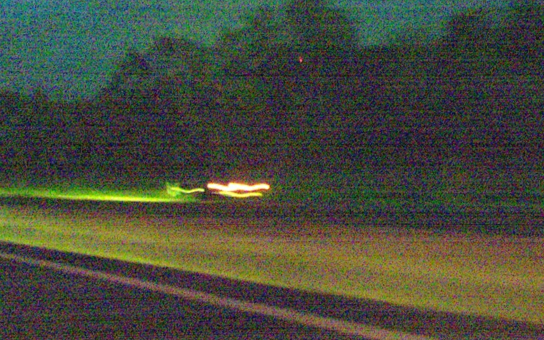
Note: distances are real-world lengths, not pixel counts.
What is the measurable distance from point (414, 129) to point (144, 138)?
3125cm

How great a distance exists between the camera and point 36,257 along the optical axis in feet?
45.4

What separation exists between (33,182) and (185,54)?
24.1 meters

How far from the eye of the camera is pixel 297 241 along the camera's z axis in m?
8.35

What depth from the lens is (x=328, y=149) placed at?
4114 centimetres

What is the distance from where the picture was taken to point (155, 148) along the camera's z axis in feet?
187

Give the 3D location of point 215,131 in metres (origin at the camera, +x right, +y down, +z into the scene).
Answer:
(-4.35, -2.94, 49.29)

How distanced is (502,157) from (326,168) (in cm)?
1272

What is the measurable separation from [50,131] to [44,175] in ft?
17.0

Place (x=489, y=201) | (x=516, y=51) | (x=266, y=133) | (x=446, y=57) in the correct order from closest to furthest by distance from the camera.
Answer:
(x=489, y=201) → (x=516, y=51) → (x=446, y=57) → (x=266, y=133)

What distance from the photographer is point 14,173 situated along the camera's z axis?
276ft

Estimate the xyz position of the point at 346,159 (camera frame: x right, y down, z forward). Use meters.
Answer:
(5.17, -0.74, 41.80)

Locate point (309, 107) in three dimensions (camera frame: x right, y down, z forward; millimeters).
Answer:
(2770, -4426, 43997)

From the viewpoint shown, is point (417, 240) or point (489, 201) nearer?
point (417, 240)

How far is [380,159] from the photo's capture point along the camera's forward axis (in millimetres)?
39490

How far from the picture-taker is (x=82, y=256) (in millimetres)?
12790

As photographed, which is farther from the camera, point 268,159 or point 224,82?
point 224,82

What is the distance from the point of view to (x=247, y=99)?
155 feet

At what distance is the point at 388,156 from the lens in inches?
1456

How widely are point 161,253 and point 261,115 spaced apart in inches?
1468

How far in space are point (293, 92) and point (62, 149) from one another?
33085mm

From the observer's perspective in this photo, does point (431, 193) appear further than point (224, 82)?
No

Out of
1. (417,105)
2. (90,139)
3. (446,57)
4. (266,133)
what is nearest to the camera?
(417,105)
